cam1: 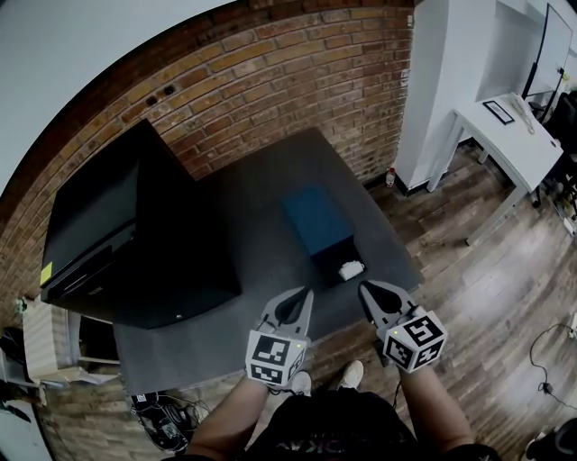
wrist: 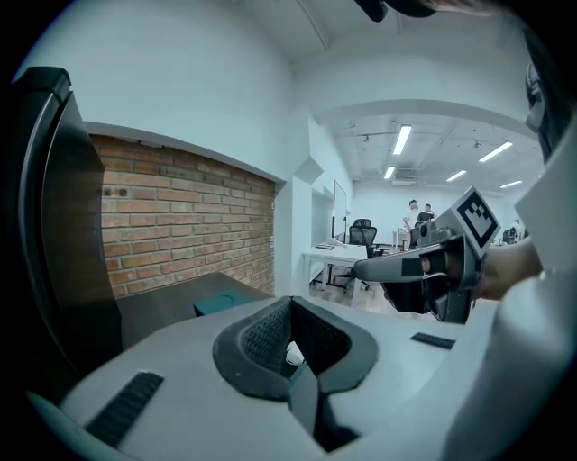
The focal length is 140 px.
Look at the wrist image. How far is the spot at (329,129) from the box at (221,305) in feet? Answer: 10.5 feet
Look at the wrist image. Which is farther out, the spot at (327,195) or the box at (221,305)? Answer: the spot at (327,195)
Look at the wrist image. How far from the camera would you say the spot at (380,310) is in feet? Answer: 4.5 feet
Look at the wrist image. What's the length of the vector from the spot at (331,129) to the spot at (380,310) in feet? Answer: 11.0 feet
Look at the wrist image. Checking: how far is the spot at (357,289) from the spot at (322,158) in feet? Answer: 4.4 feet
